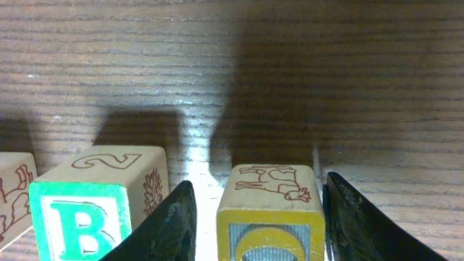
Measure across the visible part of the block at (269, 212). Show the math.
Real size ≈ 2.8 cm
Edge pixels: (217, 212), (322, 212)
Apparent size = 322 − 217 = 105 px
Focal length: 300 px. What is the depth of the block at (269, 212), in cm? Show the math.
Distance from the camera = focal length × real size / apparent size = 300 × 2.8 / 105 = 8.0 cm
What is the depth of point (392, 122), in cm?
10.2
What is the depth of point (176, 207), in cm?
7.5
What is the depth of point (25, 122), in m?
0.114
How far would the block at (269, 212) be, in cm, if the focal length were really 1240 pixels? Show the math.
Distance from the camera = focal length × real size / apparent size = 1240 × 2.8 / 105 = 33.1 cm
